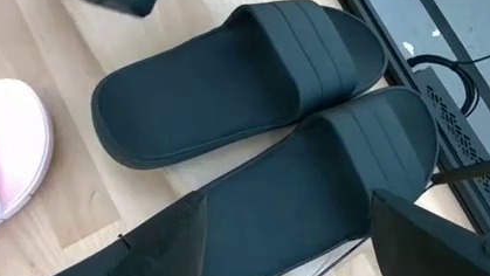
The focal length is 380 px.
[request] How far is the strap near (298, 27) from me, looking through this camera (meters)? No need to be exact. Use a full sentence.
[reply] From the viewpoint of this photo, the strap near (298, 27) is 0.28 m away.
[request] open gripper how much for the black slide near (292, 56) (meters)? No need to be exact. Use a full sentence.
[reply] Side to side, the width of the black slide near (292, 56) is about 0.09 m.
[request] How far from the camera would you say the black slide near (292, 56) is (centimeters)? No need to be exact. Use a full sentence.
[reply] The z-distance from the camera to the black slide near (292, 56) is 27 cm.
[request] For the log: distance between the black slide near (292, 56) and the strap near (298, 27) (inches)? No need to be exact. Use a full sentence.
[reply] A string stretched from the black slide near (292, 56) to the strap near (298, 27) would measure 1 in.
